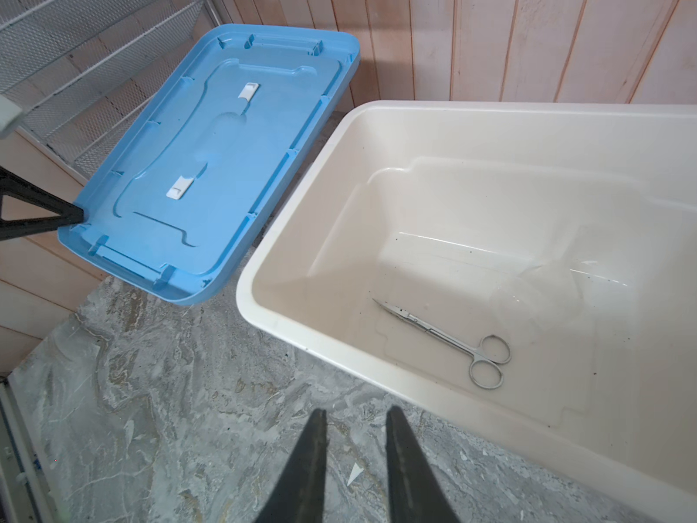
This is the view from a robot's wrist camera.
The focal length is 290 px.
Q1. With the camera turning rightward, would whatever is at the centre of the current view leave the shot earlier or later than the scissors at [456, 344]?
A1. earlier

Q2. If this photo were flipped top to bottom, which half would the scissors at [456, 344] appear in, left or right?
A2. right

